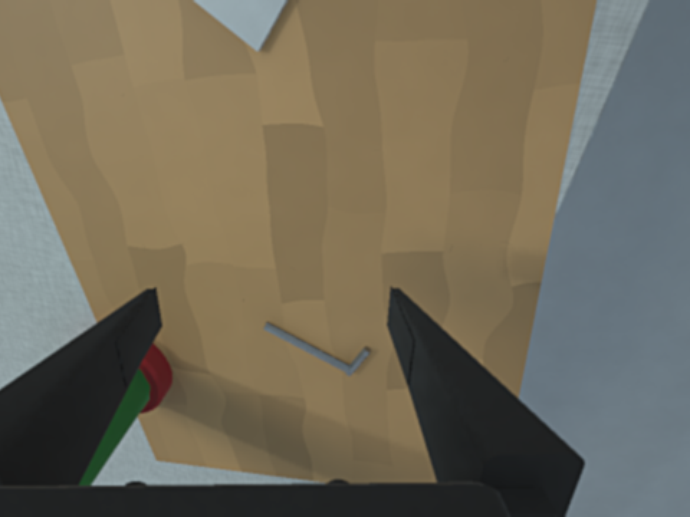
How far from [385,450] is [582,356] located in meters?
0.878

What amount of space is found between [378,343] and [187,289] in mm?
152

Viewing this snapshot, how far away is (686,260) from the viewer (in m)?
0.904

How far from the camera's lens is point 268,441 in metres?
0.381

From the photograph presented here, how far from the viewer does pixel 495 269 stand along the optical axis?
0.266 m

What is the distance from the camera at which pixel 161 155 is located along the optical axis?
0.835 ft

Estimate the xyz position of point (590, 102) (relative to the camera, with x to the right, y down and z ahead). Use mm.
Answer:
(121, -78, 215)

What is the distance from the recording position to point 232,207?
0.267 metres

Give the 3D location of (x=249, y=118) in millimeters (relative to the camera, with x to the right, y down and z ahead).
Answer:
(-57, -83, 237)

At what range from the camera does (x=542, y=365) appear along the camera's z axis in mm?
1079

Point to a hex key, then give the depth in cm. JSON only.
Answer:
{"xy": [319, 352], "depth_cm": 31.3}

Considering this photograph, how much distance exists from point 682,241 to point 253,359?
94.1 centimetres

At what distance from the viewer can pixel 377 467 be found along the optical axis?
1.236 feet

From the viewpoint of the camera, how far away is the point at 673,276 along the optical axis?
0.923m

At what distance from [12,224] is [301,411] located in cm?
27.9
